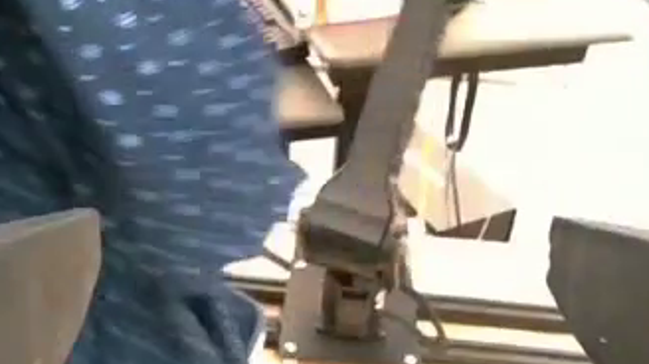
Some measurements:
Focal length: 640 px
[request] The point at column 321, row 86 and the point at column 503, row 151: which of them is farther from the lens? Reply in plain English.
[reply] The point at column 503, row 151 is more distant.
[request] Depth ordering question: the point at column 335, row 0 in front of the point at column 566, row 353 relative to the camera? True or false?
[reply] false
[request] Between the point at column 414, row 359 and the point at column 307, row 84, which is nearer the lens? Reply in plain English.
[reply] Should be the point at column 414, row 359.
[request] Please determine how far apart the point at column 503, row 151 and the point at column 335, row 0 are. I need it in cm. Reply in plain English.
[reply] 185.1 cm
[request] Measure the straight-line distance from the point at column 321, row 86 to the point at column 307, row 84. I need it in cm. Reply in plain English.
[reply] About 2.0 cm.
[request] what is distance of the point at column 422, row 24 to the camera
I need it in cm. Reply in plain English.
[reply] About 55.6 cm from the camera.
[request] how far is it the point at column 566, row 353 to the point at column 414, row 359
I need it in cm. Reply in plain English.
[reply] It comes to 14.6 cm.
